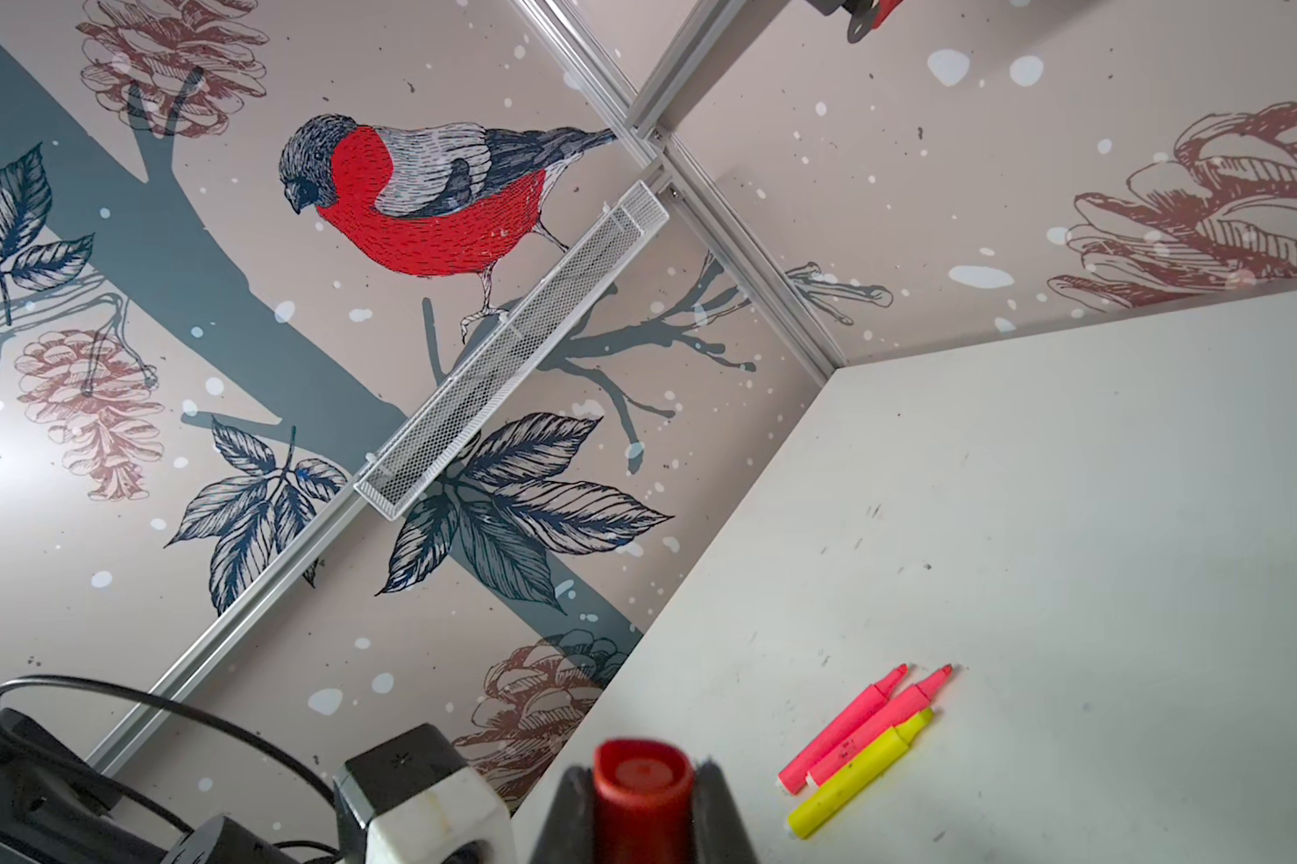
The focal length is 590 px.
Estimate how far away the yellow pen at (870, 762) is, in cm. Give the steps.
Actual size ≈ 11.8 cm
Edge pixels: (792, 831), (931, 710)
Apparent size = √((931 - 792)² + (831 - 710)²) = 184 px
Distance = focal length × actual size / apparent size = 590 × 11.8 / 184 = 37.8 cm
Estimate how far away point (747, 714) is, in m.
0.513
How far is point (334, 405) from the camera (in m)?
0.673
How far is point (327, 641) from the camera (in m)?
0.672
